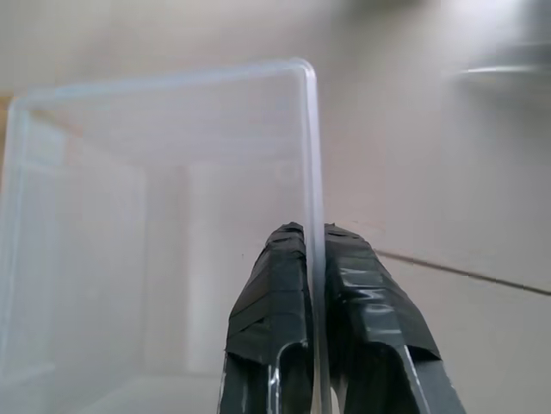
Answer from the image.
[request] How much distance separates the camera from the spot at pixel <375, 273>? In cm, please.
[reply] ~6.6 centimetres
[request] Need depth of the spot at pixel <325, 299> from the camera. In cm, please.
[reply] ~6.9 centimetres
[request] Depth of the spot at pixel <234, 323> from the viewer? In cm, please.
[reply] ~6.2 centimetres
[request] The spot at pixel <346, 266> to the spot at pixel <342, 285>, how far? In cm, please.
[reply] ~0.5 centimetres
[request] From where this photo was taken, how far away is the spot at pixel <283, 235>? In cm, please.
[reply] ~8.5 centimetres
[request] What's the distance between the spot at pixel <283, 235> and the spot at pixel <325, 299>? In cm, please.
[reply] ~2.1 centimetres
[request] Distance of the spot at pixel <375, 273> relative to the spot at pixel <234, 323>? In cm, please.
[reply] ~2.9 centimetres
